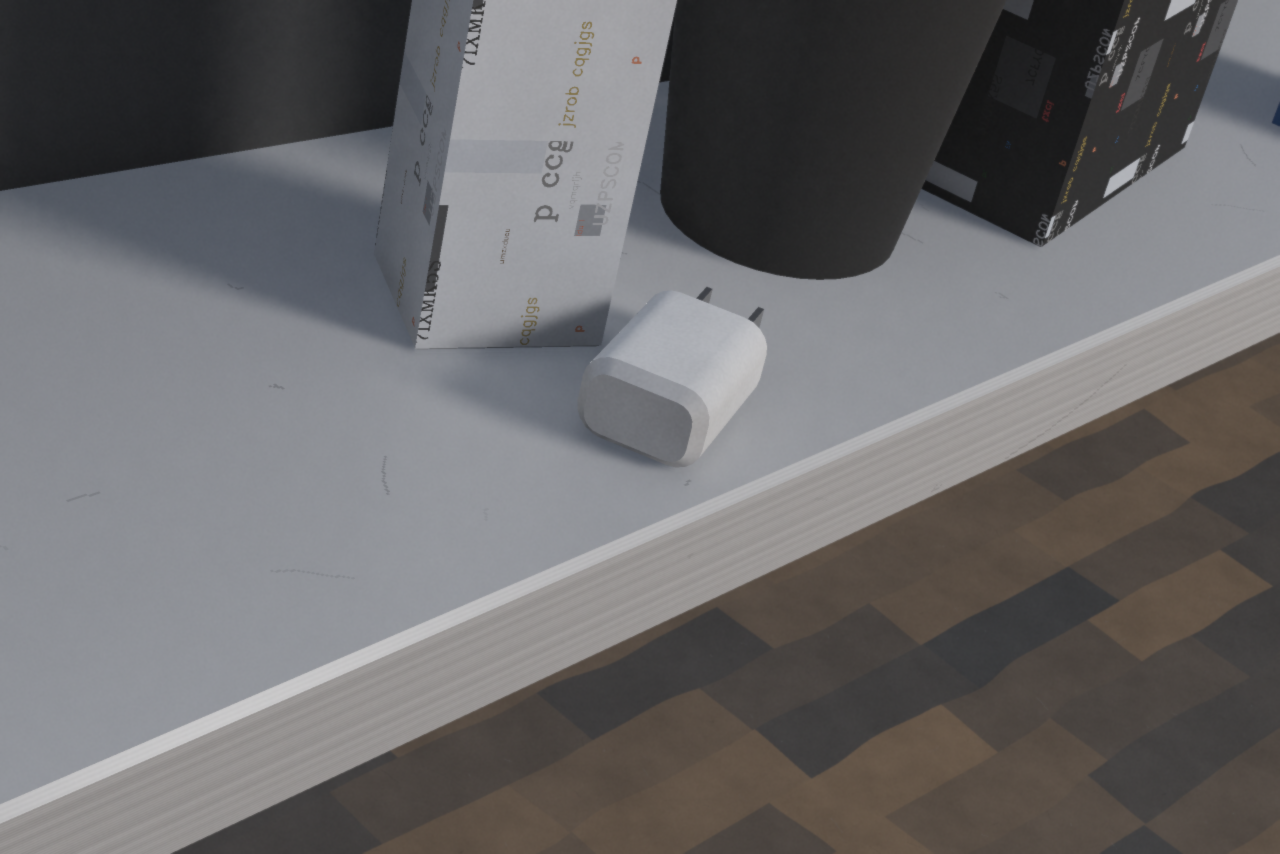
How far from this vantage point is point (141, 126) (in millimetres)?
545

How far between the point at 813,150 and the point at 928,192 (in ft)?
0.276

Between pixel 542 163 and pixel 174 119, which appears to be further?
pixel 174 119

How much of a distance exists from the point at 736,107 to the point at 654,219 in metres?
0.045

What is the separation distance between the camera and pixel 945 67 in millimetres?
539

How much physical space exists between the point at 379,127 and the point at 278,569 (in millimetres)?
181

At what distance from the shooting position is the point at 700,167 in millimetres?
562

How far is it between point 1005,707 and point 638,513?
1.370m

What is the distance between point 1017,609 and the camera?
1912 mm

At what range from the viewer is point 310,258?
0.533m

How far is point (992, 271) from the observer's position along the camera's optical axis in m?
0.591

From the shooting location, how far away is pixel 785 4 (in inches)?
20.61

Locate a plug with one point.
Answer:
(673, 377)

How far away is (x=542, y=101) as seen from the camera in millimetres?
483

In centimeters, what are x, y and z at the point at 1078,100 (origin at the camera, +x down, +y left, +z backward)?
(-8.1, -10.8, -58.5)

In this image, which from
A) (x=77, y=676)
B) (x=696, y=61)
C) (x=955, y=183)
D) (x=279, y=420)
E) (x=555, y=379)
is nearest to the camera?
(x=77, y=676)

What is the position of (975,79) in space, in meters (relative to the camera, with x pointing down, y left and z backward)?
(-0.088, -0.085, -0.599)

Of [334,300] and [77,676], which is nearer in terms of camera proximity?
[77,676]
